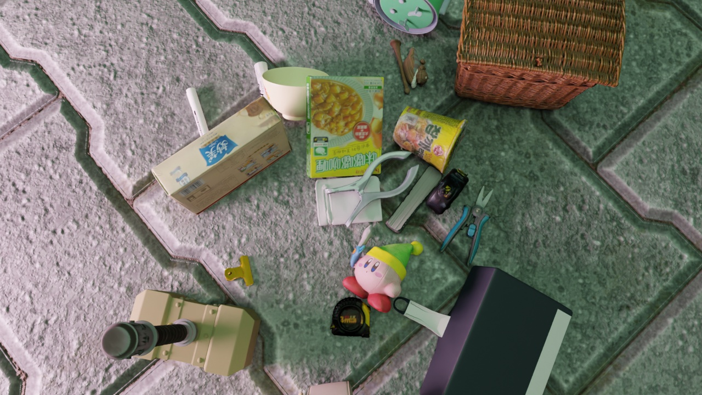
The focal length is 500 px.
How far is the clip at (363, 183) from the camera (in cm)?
85.7
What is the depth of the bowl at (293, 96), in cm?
89.3
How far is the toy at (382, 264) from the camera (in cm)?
84.6
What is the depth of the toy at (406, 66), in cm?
93.2
